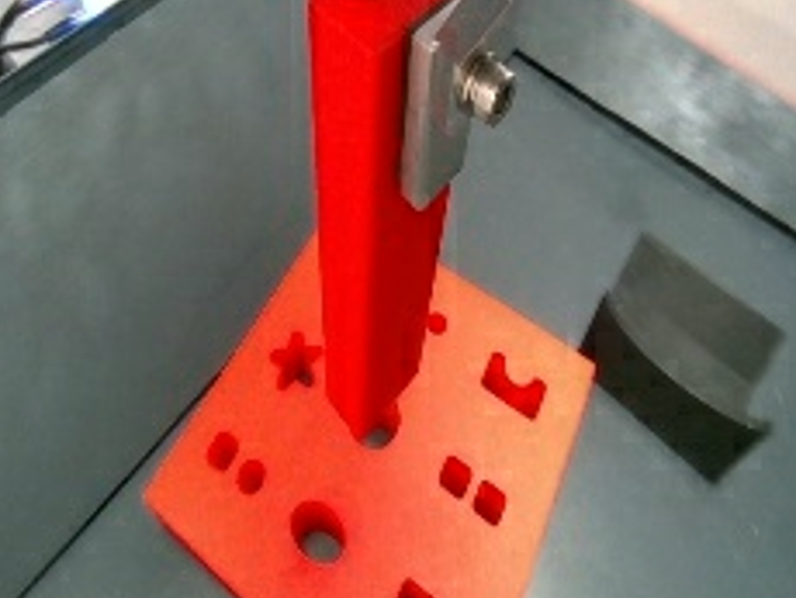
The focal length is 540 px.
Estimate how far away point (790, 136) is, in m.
0.502
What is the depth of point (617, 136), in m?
0.573
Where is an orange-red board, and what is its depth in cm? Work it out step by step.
Position in the image: (437, 530)
Edges: (221, 371), (531, 568)
Size in pixels = sqrt((531 - 221)**2 + (568 - 371)**2) = 367 px
Actual size ~ 23.1 cm
Distance from the camera = focal length * actual size / size in pixels = 540 * 23.1 / 367 = 34.0 cm
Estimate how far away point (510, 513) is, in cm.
34.7
